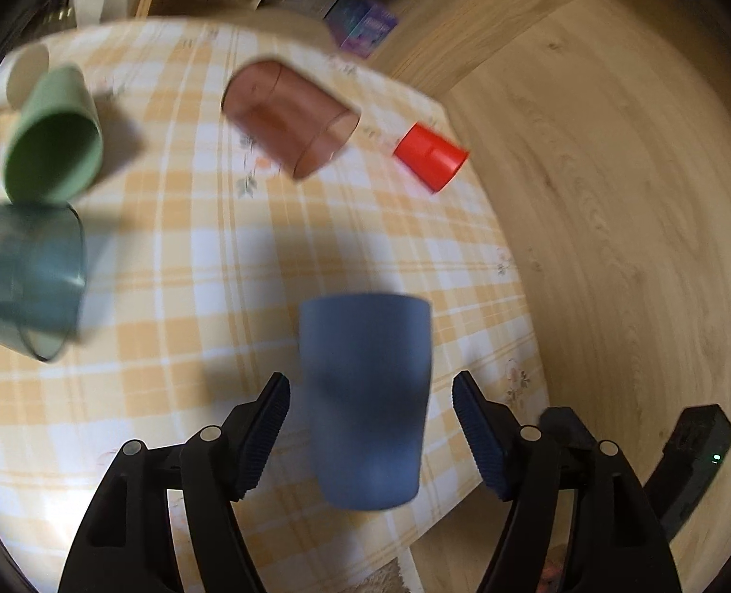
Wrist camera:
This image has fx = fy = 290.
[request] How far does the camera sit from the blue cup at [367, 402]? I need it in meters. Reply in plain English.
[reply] The distance between the camera and the blue cup at [367, 402] comes out to 0.117m.
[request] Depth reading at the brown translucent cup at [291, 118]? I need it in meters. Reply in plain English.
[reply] From the viewpoint of this photo, the brown translucent cup at [291, 118] is 0.164m away.
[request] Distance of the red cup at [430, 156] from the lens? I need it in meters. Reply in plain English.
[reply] The camera is separated from the red cup at [430, 156] by 0.278m.
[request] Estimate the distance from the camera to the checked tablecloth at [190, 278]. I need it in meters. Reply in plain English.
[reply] The z-distance from the camera to the checked tablecloth at [190, 278] is 0.146m.
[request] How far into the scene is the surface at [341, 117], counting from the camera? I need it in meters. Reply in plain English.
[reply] The surface at [341, 117] appears at a camera distance of 0.166m.
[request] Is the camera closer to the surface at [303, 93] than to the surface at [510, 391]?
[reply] yes
